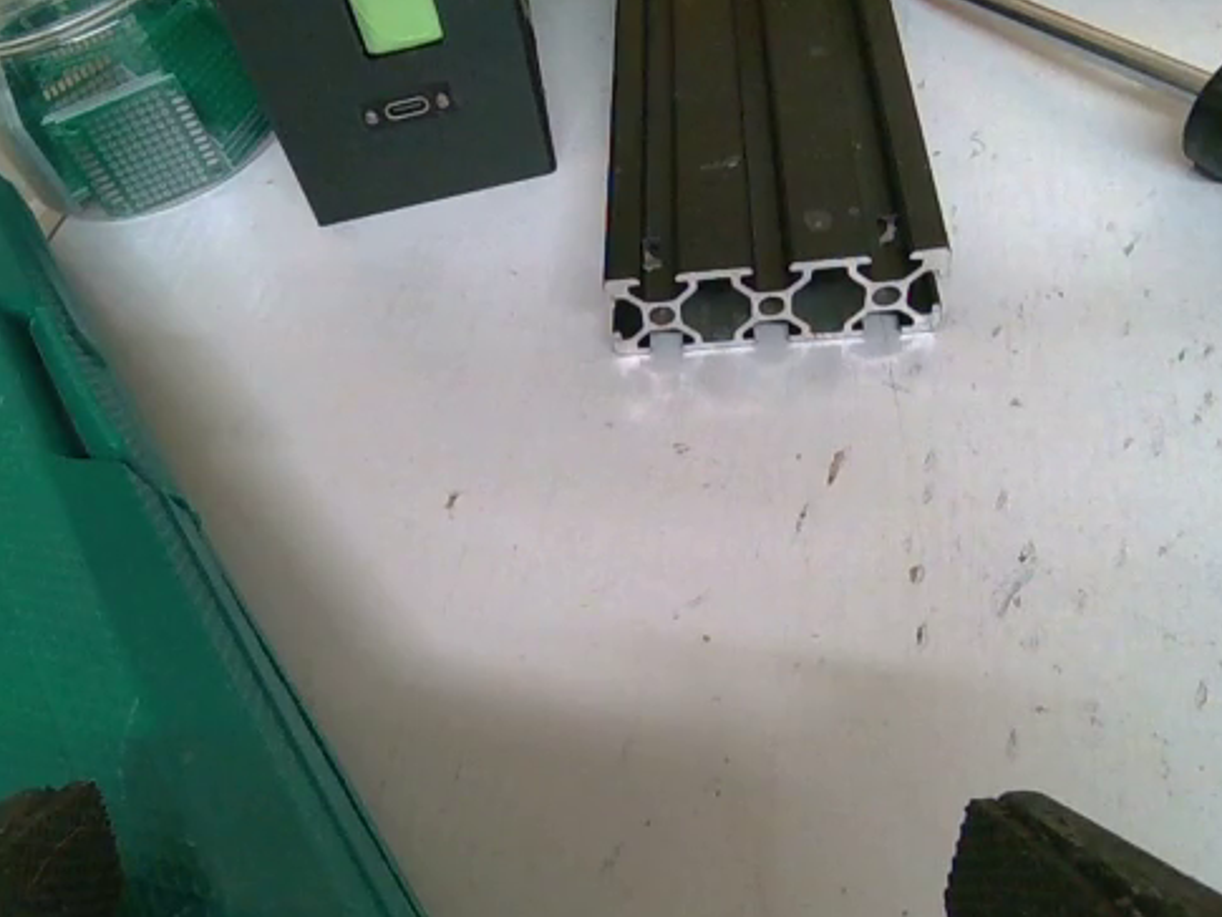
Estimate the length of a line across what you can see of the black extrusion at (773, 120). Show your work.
True size ≈ 5.9 cm
Edges: (613, 120), (918, 120)
Apparent size = 918 - 613 = 305 px
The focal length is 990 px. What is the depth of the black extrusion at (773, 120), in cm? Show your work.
Distance from the camera = focal length · true size / apparent size = 990 · 5.9 / 305 = 19.2 cm
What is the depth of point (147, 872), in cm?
10.6
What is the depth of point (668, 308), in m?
0.179
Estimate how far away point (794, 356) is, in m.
0.185
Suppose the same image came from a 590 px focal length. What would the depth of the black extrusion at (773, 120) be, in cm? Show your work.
Distance from the camera = focal length · true size / apparent size = 590 · 5.9 / 305 = 11.4 cm
